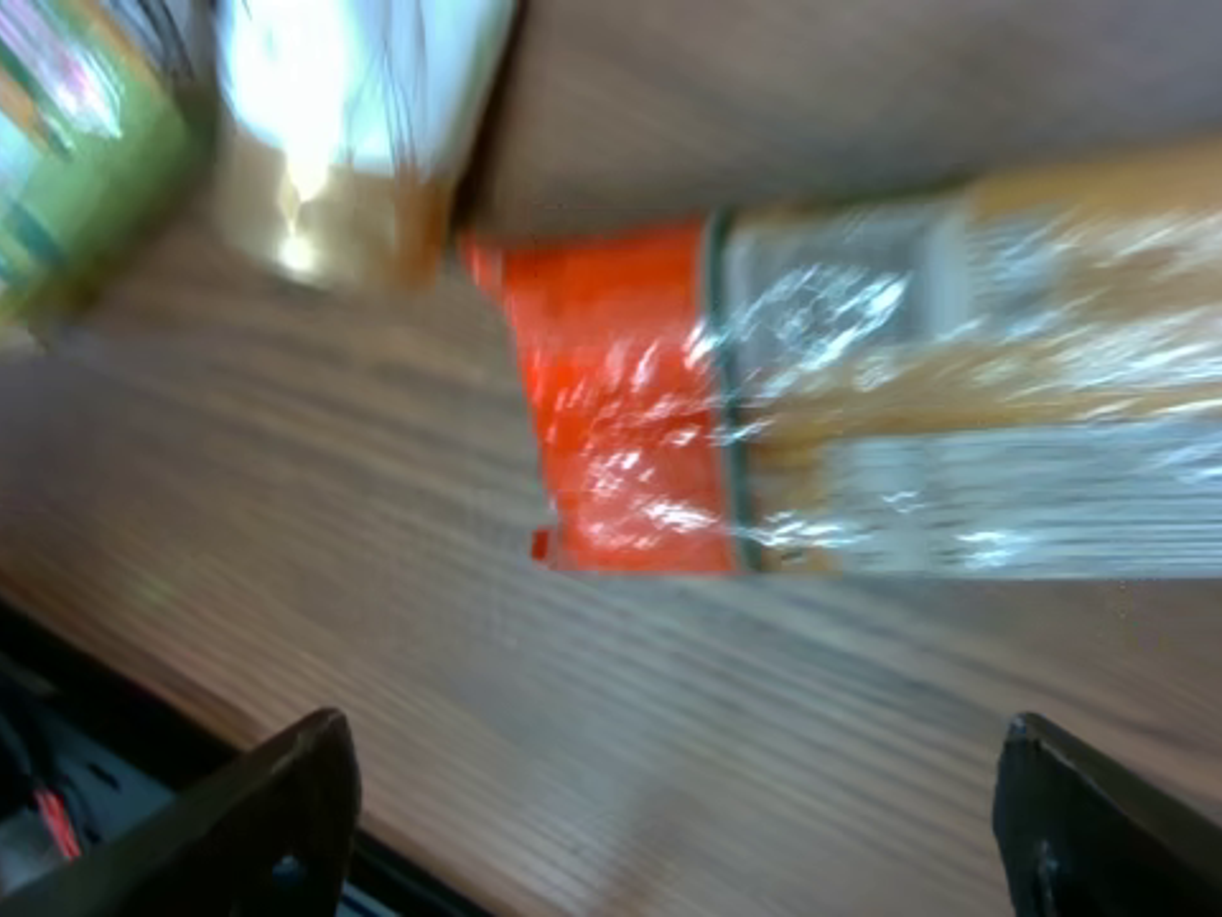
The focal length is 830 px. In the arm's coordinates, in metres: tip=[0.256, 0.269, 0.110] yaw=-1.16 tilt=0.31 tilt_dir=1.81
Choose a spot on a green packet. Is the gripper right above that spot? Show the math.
Green packet: pixel (64, 110)
Going straight down, the gripper lands at: (822, 430)
Error right in the picture ≈ -0.173 m
Error up in the picture ≈ 0.071 m
Picture right, in the arm's axes = (cos(yaw), sin(yaw)) = (cos(-1.16), sin(-1.16)) = (0.399, -0.917)
Picture up, in the arm's axes = (-sin(yaw), cos(yaw)) = (0.917, 0.399)
Move = error right * picture right + error up * picture up = -0.173 * (0.399, -0.917) + 0.071 * (0.917, 0.399) = (-0.004, 0.187) m
Target = tip + move = (0.256, 0.269) + (-0.004, 0.187) = (0.252, 0.456) m
Length of the move = sqrt((-0.004)^2 + 0.187^2) = 0.187 m
Lined up (within 0.02 m)? 0.187 >= 0.02, so no
